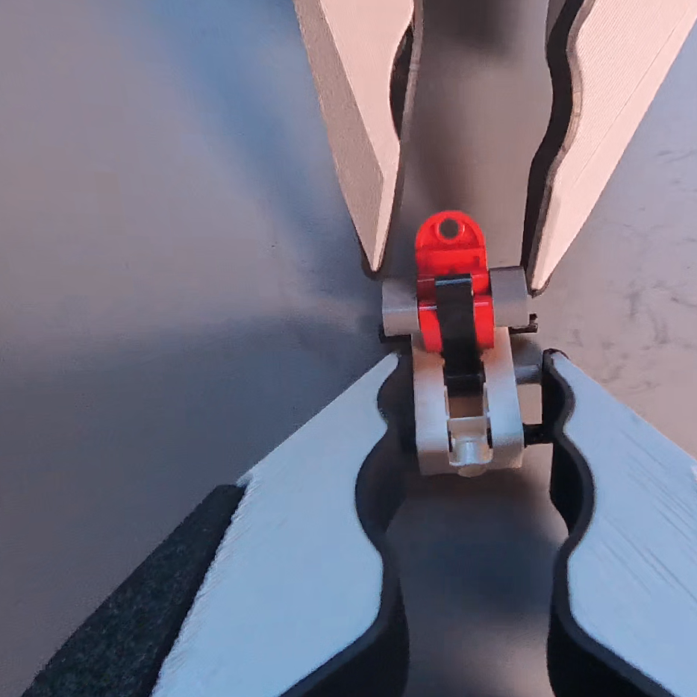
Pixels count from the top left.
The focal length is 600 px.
If I'm looking through this camera, how far away is the spot at pixel (431,125)?
0.176 meters

Could you estimate how far the spot at pixel (597,393) is from the camera?
0.108 meters

So how far away from us is the sub-assembly seen at (465,400) in this picture?
0.136 meters

I'm trying to figure out if the spot at pixel (402,101) or the spot at pixel (683,297) is closer to the camera. Which?
The spot at pixel (402,101)

Quick one: depth of the spot at pixel (299,368)?
0.160 meters

